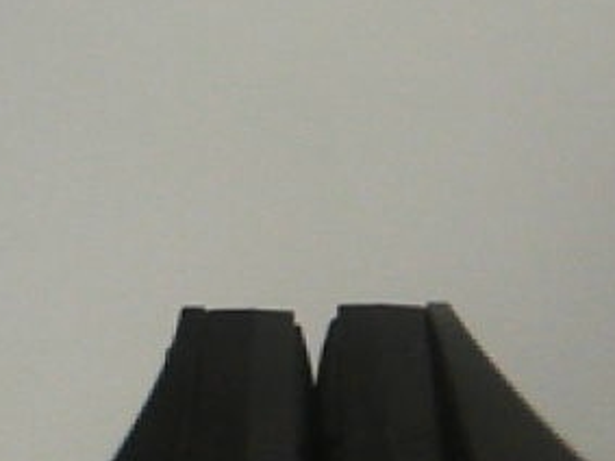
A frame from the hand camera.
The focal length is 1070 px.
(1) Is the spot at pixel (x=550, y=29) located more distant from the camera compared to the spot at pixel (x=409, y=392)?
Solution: yes
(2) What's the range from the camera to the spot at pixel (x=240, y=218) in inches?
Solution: roughly 32.8 inches
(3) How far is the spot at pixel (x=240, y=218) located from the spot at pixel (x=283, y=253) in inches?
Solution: roughly 1.7 inches
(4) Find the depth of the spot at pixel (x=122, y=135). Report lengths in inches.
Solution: roughly 32.6 inches
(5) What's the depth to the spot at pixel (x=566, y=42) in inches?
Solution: roughly 32.6 inches
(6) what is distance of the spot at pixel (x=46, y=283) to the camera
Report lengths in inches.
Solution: roughly 32.8 inches
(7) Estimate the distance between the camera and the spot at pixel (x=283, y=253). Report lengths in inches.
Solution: roughly 32.8 inches
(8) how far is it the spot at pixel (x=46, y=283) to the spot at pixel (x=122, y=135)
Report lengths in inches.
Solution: roughly 5.0 inches
